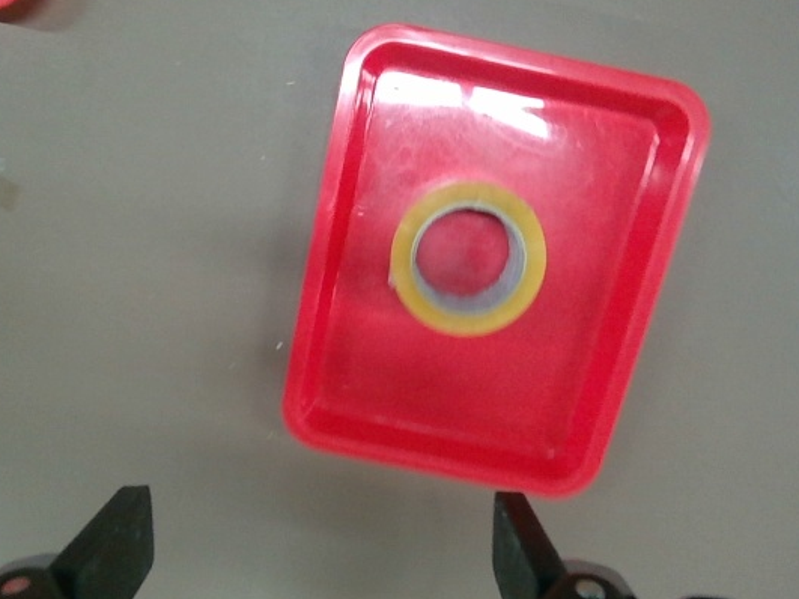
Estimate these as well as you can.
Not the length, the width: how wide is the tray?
26.2 cm
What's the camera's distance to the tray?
49.5 cm
